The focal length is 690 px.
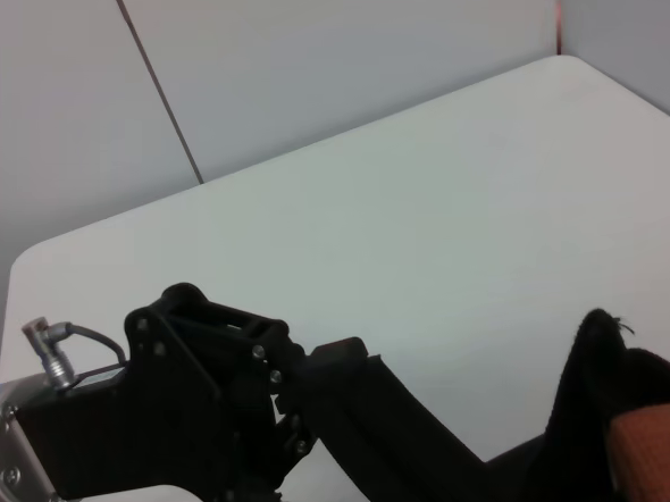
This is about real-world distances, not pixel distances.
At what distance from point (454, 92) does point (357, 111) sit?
0.099m

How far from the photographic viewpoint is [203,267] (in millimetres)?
551

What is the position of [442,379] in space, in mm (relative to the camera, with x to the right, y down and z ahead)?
(65, 78, 414)

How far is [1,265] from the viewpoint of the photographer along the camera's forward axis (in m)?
0.650

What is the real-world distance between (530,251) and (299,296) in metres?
0.168

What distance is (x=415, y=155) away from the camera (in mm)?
607

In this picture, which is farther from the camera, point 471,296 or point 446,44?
point 446,44

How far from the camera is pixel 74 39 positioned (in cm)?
55.0

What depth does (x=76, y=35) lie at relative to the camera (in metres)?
0.549

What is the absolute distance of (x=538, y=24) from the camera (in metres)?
0.663

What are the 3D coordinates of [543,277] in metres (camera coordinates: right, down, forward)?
(0.140, 0.018, 0.460)

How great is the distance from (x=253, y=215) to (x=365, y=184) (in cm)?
9.9

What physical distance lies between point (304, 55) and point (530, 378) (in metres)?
0.352

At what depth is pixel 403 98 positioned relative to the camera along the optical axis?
0.665 metres

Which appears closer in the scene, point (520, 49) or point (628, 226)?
point (628, 226)

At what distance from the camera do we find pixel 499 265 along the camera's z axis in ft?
1.570

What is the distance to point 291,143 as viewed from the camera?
2.152ft

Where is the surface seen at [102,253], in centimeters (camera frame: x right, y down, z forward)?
(-19.8, 0.2, 59.4)

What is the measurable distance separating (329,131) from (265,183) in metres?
0.087

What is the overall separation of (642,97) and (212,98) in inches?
14.78

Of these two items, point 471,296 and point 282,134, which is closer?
point 471,296
